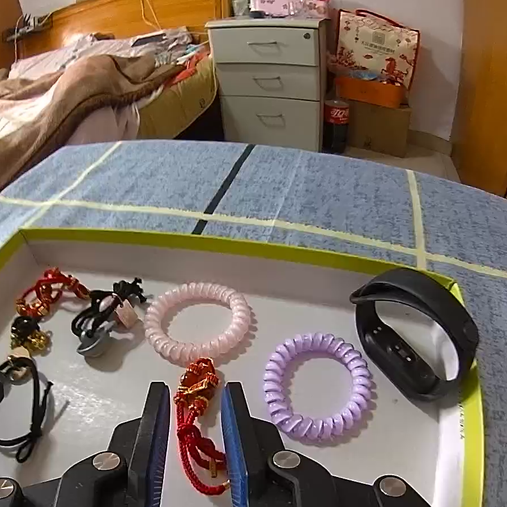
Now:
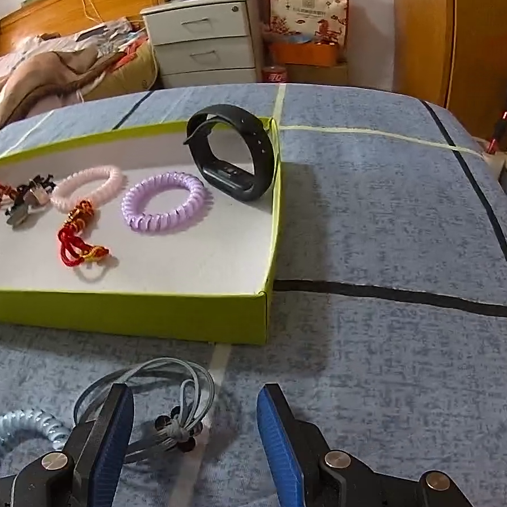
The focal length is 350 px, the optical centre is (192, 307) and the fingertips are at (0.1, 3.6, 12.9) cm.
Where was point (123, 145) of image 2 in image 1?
[246, 260]
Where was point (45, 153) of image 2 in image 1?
[127, 241]
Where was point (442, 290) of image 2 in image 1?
out of view
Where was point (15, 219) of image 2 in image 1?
[91, 349]
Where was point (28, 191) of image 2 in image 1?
[105, 299]
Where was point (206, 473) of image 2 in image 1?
out of view
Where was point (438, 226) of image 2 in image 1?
out of view
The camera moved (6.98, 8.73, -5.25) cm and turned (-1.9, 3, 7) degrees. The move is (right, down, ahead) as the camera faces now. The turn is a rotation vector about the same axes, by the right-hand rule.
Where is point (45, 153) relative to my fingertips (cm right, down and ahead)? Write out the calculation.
Same point in image 1: (127, 241)
Lens distortion: too large to triangulate
Depth by eye ≈ 25.0 cm
Right of the camera ≈ -12.2 cm
Down from the camera ≈ -12.7 cm
Offset = (right, down, depth) - fingertips = (-12.2, -12.7, 25.0) - (0.1, 3.6, 12.9) = (-12.3, -16.3, 12.1) cm
Between the fingers? no
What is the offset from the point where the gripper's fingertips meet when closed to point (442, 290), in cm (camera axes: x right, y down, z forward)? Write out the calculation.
Same point in image 1: out of view, so can't triangulate
Depth by eye ≈ 13.4 cm
Right of the camera ≈ 11.8 cm
Down from the camera ≈ -0.8 cm
Offset = (right, down, depth) - fingertips = (11.8, -0.8, 13.4) - (0.1, 3.6, 12.9) = (11.7, -4.4, 0.5) cm
Between the fingers? no
